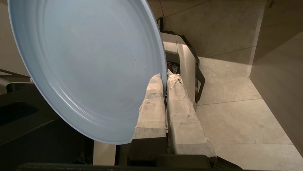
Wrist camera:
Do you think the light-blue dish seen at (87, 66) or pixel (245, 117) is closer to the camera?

light-blue dish seen at (87, 66)

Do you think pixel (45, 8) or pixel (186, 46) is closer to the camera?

pixel (45, 8)

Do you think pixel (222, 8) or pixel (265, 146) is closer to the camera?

pixel (222, 8)

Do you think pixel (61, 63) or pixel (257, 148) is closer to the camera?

pixel (61, 63)

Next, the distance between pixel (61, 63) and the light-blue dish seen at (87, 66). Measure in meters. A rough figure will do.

0.04

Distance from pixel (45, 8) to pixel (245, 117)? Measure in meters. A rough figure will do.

1.22

